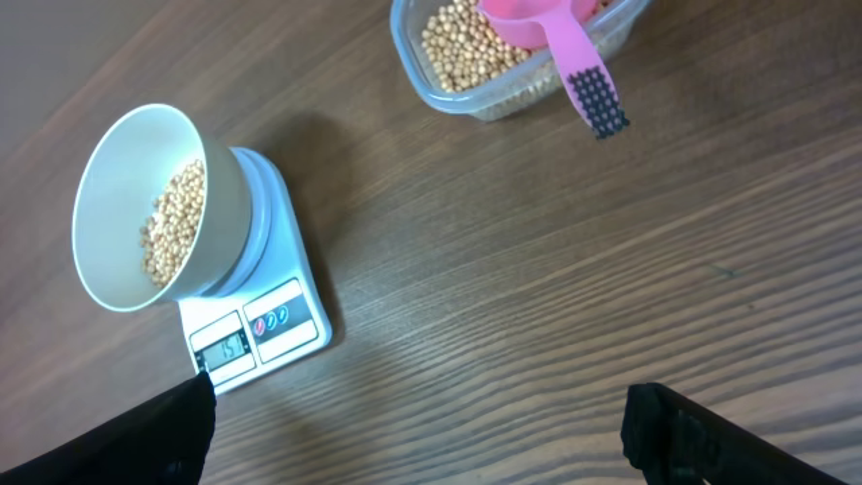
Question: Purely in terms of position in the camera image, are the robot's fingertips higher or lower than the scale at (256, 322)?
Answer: Lower

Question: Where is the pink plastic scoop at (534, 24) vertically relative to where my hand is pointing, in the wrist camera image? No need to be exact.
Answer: Up 8 cm

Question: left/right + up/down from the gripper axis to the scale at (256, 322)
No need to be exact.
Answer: Left 15 cm, then down 15 cm

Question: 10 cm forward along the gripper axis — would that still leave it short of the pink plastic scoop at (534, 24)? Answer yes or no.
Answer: Yes

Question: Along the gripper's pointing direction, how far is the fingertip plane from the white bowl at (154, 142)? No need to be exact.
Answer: ~31 cm

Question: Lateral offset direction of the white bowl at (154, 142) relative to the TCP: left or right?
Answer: Left

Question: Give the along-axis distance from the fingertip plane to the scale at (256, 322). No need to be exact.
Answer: ~24 cm

